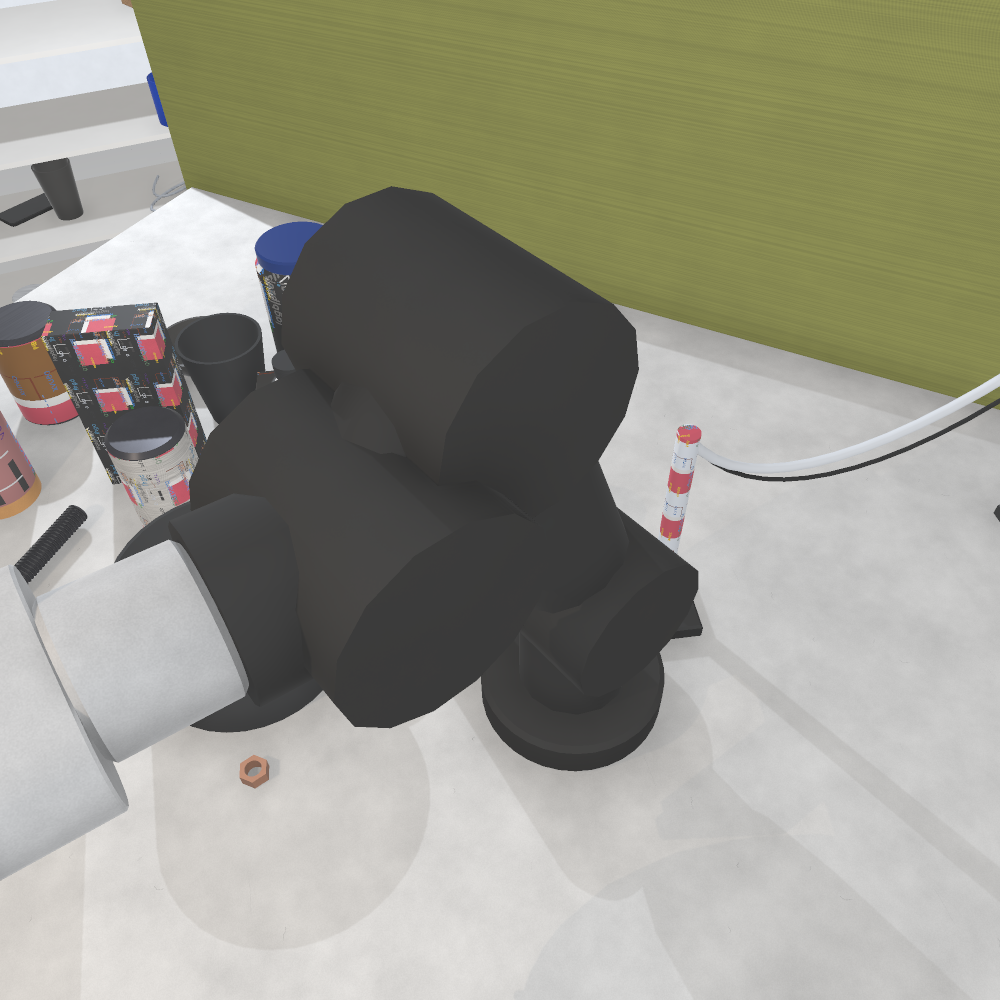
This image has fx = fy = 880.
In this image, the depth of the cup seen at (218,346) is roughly 35.9 inches.
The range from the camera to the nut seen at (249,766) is 25.6 inches.
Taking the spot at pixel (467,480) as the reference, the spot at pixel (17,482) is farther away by 19.0 inches.
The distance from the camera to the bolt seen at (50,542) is 30.8 inches.
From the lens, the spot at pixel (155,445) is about 28.3 inches away.
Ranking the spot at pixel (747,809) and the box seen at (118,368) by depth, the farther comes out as the box seen at (118,368).
